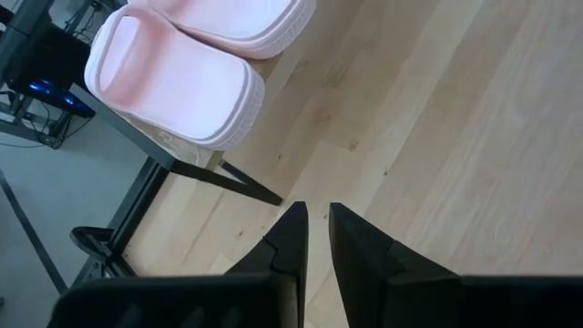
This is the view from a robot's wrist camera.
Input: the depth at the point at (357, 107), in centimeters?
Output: 36.6 centimeters
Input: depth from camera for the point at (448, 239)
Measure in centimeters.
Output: 28.8 centimeters
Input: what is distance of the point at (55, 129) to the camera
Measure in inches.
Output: 87.7 inches
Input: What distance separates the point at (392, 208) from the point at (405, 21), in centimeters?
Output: 23.7 centimeters
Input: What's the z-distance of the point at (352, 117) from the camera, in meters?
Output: 0.366 meters
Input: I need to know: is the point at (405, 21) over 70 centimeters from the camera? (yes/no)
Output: no
